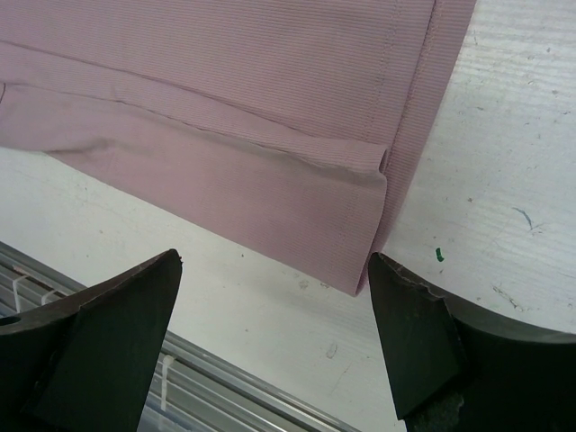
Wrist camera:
distance from camera to the point at <164, 314> (centimeters) = 13.2
Distance (the point at <164, 314>, the point at <436, 72>) (centimeters) = 16.4
the point at <205, 218> range from camera (centimeters) = 25.4
farther from viewpoint the point at <390, 82> vs the point at <229, 131> = point at <229, 131>
true distance the point at <205, 218> to the point at <307, 113> (centimeters) = 10.6
